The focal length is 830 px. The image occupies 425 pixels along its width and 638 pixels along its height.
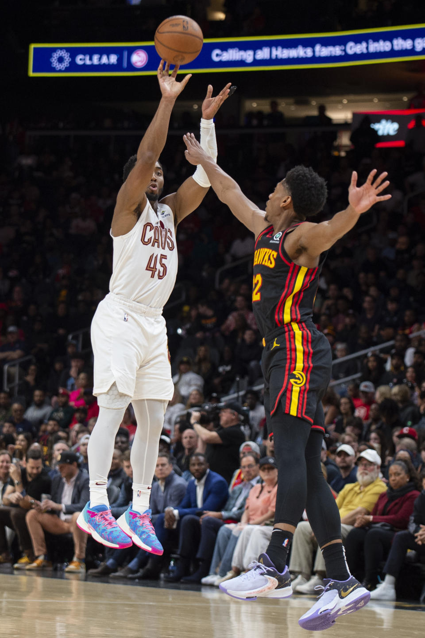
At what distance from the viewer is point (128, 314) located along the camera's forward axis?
494 cm

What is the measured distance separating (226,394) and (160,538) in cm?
383

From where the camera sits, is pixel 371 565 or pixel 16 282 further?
pixel 16 282

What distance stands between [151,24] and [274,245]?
15839 mm

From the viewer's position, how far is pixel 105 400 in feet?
15.7

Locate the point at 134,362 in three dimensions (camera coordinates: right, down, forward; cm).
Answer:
(-45, 25, 487)

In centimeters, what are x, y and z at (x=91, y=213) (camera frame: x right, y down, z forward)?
(-268, -235, 1852)

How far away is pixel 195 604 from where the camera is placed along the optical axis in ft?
20.7

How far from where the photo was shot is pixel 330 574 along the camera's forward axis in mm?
4215

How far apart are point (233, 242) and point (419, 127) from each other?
4.58 m

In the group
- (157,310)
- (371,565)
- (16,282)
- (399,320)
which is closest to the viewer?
(157,310)

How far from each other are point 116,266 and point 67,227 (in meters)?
13.7

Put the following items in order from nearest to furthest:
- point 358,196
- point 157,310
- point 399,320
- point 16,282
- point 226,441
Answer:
point 358,196
point 157,310
point 226,441
point 399,320
point 16,282

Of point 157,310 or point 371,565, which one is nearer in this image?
point 157,310

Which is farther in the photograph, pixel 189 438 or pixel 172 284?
pixel 189 438

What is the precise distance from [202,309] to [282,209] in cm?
1028

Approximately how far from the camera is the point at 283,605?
676cm

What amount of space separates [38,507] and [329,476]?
342cm

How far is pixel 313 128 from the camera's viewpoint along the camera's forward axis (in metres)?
18.7

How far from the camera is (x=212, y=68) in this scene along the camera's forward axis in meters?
16.4

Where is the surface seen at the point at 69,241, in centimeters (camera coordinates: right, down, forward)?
(-310, -168, 1809)

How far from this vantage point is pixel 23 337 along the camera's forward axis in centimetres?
1603

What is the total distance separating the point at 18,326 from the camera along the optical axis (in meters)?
16.2
